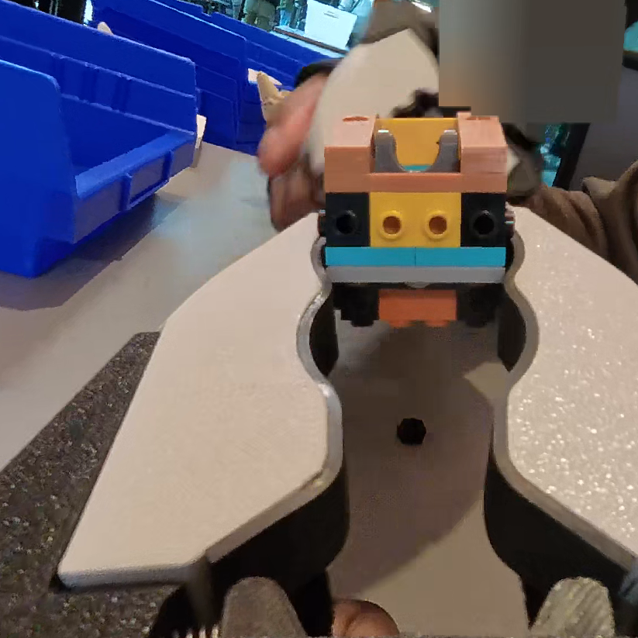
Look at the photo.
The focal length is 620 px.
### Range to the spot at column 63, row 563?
2.8 in

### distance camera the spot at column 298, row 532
2.9 in

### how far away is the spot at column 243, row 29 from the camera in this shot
38.6 in

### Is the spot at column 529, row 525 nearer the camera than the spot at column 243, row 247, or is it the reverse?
the spot at column 529, row 525

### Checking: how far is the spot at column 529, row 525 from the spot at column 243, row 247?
15.5 in

